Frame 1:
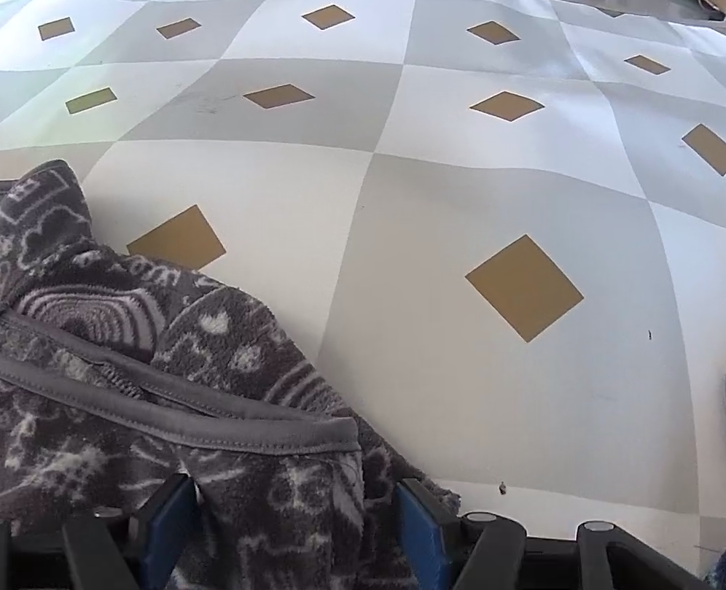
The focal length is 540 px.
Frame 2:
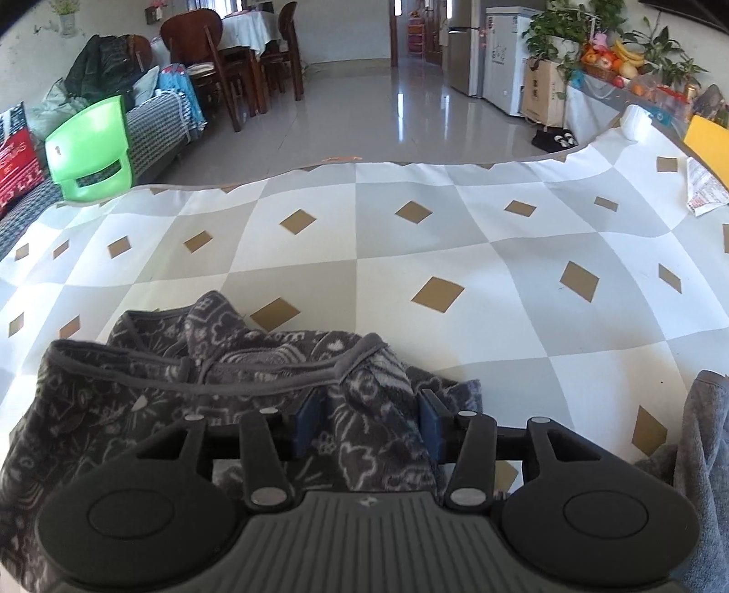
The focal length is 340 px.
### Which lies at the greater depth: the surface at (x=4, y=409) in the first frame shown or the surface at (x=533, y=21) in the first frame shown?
the surface at (x=533, y=21) in the first frame shown

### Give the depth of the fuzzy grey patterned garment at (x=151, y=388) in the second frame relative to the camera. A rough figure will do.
23 cm

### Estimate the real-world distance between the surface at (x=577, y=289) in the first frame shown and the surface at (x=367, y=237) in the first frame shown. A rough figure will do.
10 cm

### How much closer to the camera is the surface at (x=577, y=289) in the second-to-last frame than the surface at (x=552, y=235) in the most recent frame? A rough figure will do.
16 cm

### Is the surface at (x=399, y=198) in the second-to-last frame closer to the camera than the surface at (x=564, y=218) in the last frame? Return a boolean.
true

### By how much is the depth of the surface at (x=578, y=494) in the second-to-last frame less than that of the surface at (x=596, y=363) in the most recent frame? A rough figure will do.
8 cm

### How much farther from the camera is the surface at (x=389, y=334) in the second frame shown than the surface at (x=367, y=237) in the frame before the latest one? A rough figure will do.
5 cm

